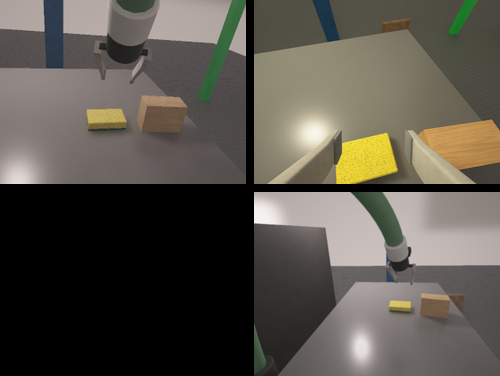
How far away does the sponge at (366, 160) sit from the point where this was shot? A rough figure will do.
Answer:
Roughly 201 millimetres.
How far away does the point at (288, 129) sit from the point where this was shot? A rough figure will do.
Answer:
Roughly 253 millimetres.
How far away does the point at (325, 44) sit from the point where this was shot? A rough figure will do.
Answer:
Roughly 415 millimetres.
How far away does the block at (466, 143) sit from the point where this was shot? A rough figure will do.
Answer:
Roughly 166 millimetres.
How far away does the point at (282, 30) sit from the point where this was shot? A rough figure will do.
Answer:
Roughly 1850 millimetres.
